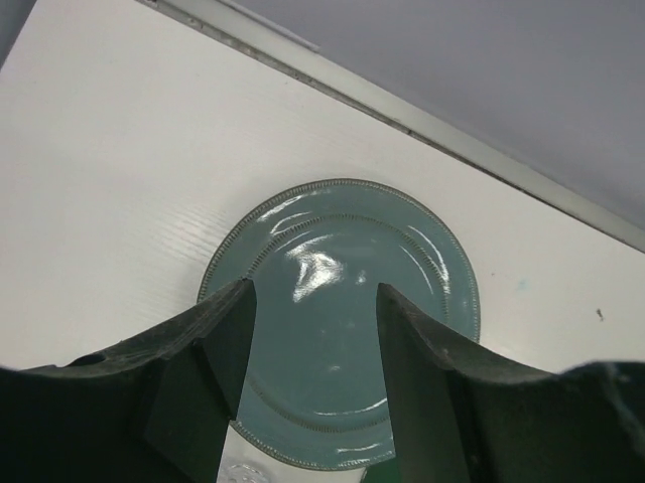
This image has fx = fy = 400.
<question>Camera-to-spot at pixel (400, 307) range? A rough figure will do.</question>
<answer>0.11 m</answer>
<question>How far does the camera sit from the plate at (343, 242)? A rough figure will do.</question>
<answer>0.32 m</answer>
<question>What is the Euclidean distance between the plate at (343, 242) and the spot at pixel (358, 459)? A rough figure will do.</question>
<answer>0.18 m</answer>
